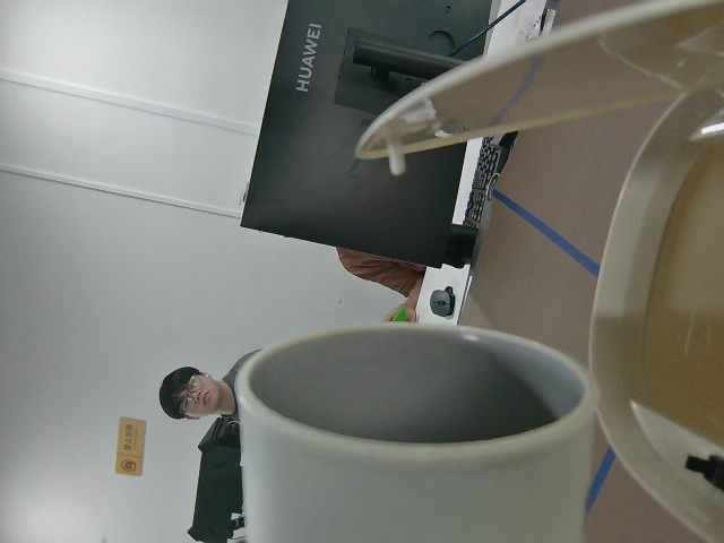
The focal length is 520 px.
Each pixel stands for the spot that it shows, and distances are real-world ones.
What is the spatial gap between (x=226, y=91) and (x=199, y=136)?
0.839ft

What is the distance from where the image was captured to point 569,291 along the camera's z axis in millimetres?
485

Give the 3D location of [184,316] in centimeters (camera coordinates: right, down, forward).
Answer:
(-96.6, 25.1, 283.1)

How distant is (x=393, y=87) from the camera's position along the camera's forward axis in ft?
2.642

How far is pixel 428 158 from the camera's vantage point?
0.817m

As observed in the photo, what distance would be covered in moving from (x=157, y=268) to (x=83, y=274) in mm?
387

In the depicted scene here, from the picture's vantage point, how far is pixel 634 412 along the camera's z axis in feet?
0.570

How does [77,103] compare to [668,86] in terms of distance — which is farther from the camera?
[77,103]

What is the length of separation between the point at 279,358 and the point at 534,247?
0.487 metres

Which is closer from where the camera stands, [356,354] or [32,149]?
[356,354]

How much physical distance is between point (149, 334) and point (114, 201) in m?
0.735

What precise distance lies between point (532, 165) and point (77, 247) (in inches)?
104.37

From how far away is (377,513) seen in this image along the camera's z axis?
0.290ft

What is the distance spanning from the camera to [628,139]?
1.436 ft

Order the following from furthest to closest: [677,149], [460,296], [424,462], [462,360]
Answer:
[460,296], [677,149], [462,360], [424,462]

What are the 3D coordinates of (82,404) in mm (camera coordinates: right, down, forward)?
(-1599, 766, 2968)

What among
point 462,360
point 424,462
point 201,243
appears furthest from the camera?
point 201,243

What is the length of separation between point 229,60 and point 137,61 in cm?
42.6

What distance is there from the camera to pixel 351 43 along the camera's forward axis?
2.616 ft

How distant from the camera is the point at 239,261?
9.025 ft

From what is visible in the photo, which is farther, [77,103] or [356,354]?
[77,103]

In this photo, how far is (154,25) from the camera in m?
2.394

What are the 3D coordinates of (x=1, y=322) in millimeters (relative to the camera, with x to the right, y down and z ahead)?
(-1936, 285, 2790)
